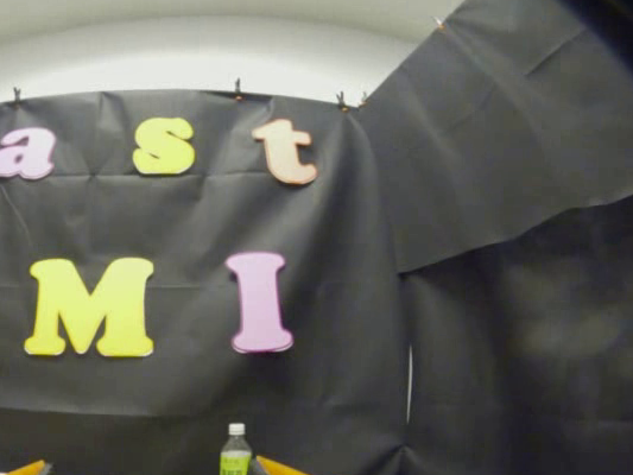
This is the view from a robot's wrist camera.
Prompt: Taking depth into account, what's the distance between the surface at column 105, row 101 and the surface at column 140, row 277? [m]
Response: 0.77m

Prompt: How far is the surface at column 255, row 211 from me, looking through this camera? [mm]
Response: 1152mm

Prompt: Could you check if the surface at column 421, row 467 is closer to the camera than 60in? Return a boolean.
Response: true

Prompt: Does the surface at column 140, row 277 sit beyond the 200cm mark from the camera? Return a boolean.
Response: false

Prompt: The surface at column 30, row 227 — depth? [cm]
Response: 88cm

